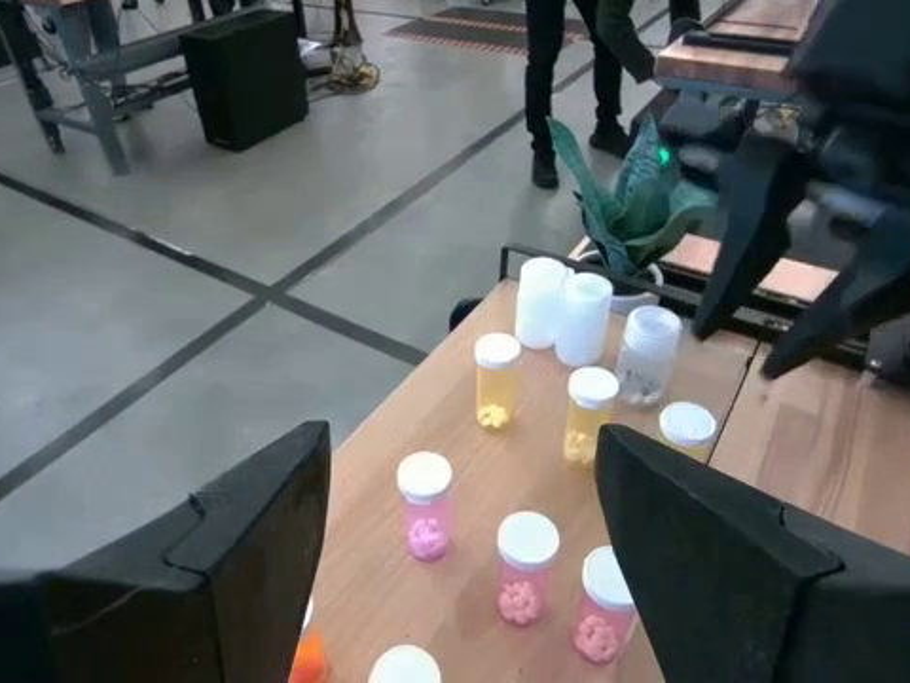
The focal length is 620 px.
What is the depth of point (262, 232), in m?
2.647
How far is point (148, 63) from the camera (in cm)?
316.2
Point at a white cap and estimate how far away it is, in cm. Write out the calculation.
Position in the image: (526, 541)
Endpoints: (497, 540), (558, 540)
Size in the image = 558 - 497 = 61 px
Actual size ≈ 2.6 cm
Depth = focal length × actual size / size in the image = 620 × 2.6 / 61 = 26.4 cm
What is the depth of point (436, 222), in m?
2.651
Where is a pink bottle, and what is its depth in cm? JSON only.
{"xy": [425, 471], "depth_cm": 29.5}
